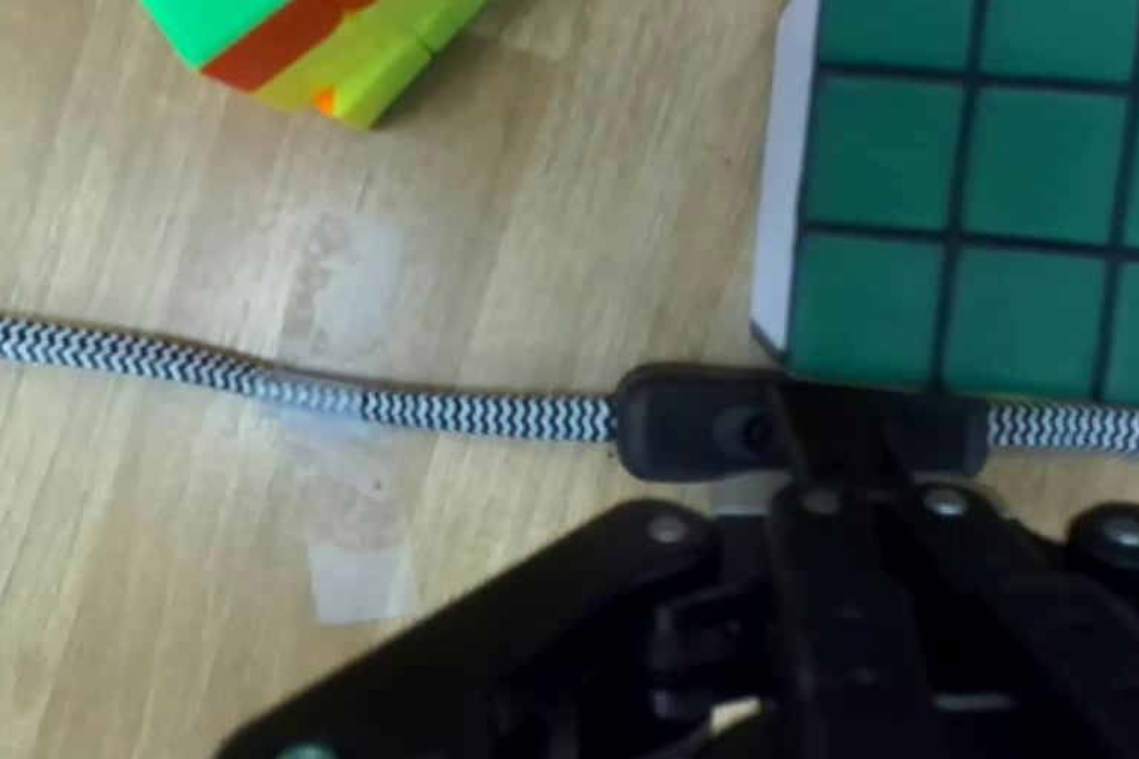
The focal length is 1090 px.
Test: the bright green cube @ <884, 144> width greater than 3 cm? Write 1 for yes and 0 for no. 0
